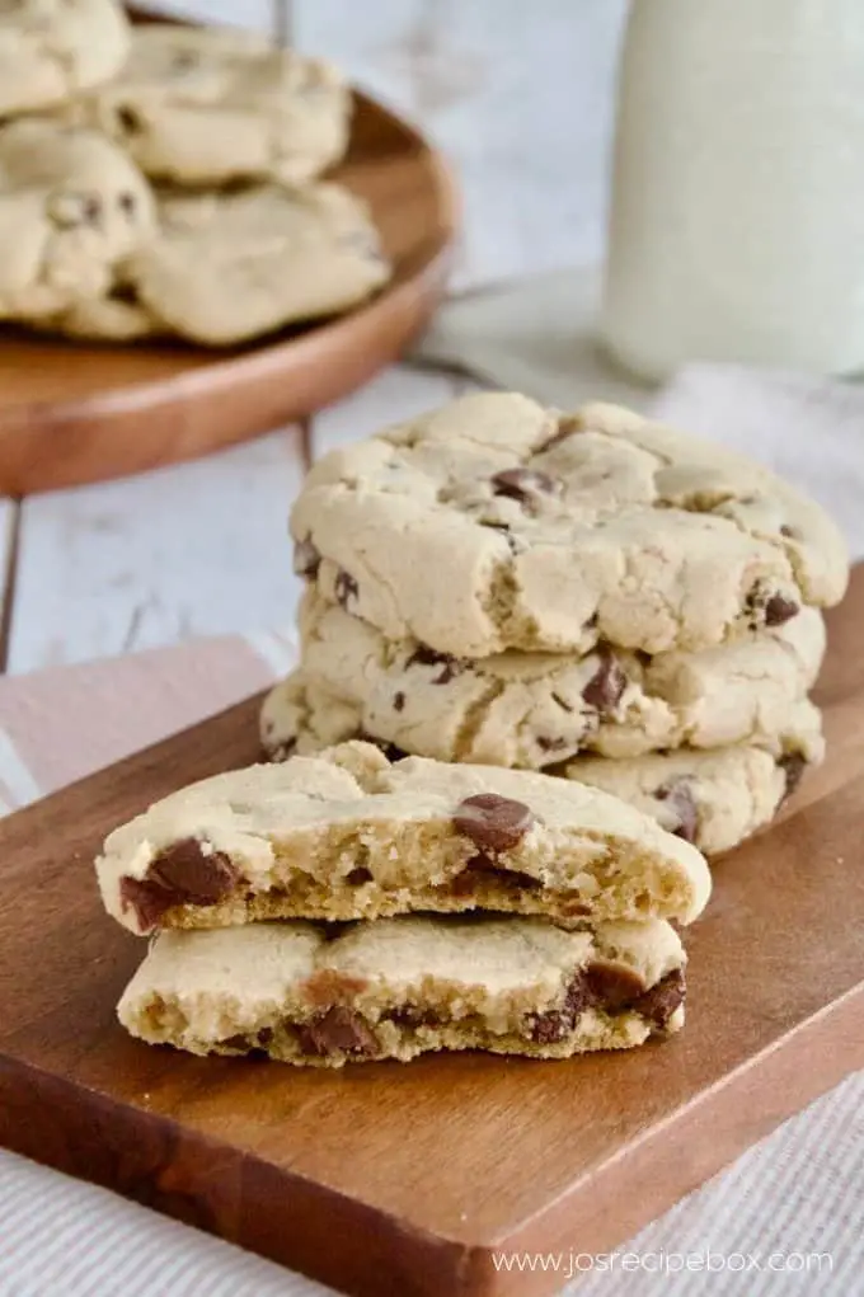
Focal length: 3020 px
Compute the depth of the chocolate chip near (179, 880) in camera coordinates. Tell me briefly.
The range from the camera to the chocolate chip near (179, 880) is 42.7 cm.
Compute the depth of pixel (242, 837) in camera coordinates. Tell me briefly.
The range from the camera to pixel (242, 837) is 42.7 cm.
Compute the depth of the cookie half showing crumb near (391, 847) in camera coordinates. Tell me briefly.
The range from the camera to the cookie half showing crumb near (391, 847) is 42.8 cm.
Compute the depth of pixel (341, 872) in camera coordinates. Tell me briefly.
The range from the camera to pixel (341, 872) is 42.9 cm.
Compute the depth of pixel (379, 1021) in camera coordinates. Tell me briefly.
The range from the camera to pixel (379, 1021) is 42.7 cm.
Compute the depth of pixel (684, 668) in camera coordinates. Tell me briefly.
The range from the camera to pixel (684, 668) is 47.9 cm.
